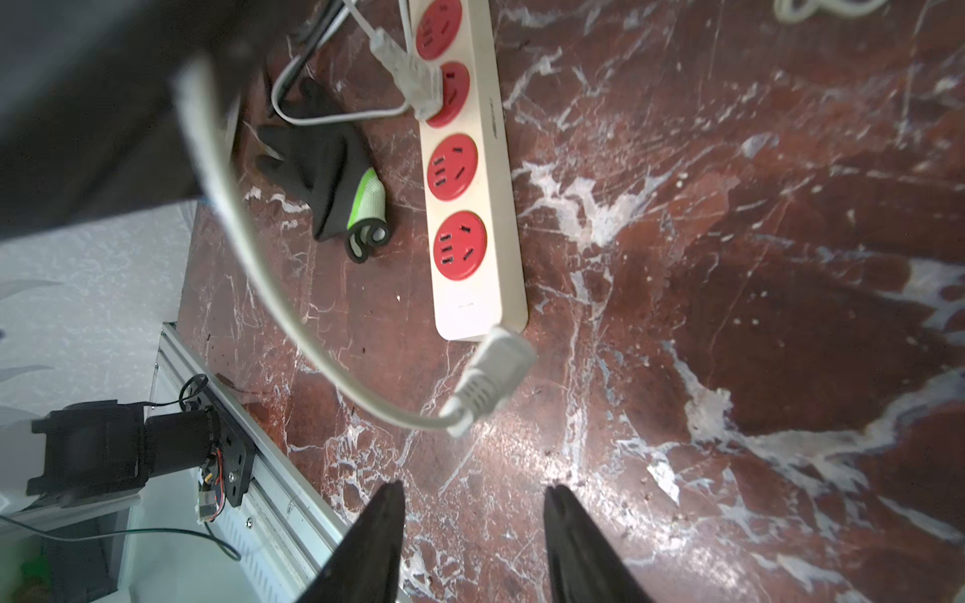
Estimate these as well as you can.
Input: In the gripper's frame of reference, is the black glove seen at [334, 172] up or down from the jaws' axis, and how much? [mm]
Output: 52mm up
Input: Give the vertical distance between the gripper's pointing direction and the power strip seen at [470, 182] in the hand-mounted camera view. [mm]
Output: 60mm up
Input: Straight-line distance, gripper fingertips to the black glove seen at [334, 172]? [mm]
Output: Approx. 278mm
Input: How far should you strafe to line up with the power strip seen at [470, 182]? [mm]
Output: 2mm to the left
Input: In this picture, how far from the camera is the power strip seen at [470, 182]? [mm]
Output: Approx. 190mm
